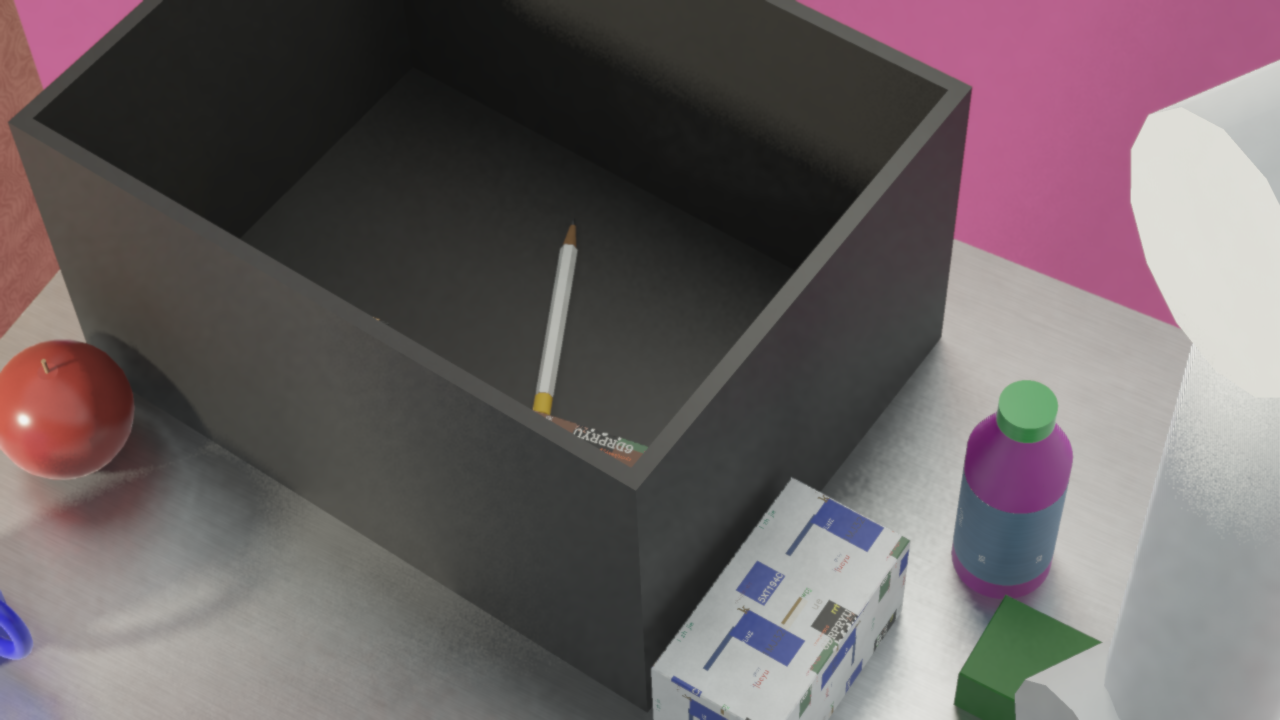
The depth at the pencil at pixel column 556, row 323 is 4.8 feet.
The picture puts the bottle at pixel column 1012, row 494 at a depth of 4.1 feet.
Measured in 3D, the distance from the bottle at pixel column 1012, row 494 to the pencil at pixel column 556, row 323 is 1.0 feet.
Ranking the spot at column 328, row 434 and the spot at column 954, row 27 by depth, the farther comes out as the spot at column 954, row 27.
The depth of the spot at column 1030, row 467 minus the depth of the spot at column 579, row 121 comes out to -0.8 feet.
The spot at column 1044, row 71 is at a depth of 7.8 feet.
